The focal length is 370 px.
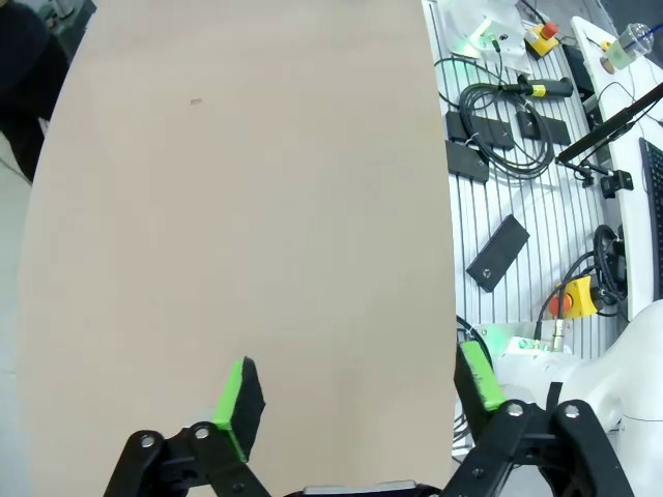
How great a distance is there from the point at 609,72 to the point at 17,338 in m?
1.376

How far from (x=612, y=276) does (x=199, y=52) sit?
0.890 meters

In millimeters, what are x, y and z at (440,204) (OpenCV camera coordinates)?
(145, -83, 499)

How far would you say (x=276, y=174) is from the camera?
0.469 m

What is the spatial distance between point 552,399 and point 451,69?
2.191 ft

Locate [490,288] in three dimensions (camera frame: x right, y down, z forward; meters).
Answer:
(0.276, 0.043, 0.630)

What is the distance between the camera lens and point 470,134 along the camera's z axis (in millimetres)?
663

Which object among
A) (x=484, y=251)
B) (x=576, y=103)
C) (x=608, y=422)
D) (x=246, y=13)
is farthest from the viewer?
(x=576, y=103)

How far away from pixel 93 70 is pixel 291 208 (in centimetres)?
40.2

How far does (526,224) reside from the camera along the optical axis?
2.223ft

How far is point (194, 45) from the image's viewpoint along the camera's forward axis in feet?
1.574

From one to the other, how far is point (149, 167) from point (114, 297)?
17.5 centimetres

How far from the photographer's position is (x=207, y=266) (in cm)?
43.5

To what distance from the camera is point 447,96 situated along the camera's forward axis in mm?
691

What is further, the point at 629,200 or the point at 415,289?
the point at 629,200

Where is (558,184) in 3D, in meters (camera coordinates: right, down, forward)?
(0.486, -0.173, 0.705)

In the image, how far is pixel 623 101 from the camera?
71.0 cm

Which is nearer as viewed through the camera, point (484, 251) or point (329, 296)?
point (329, 296)

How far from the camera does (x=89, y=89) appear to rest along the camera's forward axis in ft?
1.445

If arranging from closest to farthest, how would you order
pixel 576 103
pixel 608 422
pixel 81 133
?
pixel 608 422 < pixel 81 133 < pixel 576 103

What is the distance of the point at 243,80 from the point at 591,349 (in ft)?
2.761

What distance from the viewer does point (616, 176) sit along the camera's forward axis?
2.175 feet

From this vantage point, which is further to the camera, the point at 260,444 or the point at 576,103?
the point at 576,103
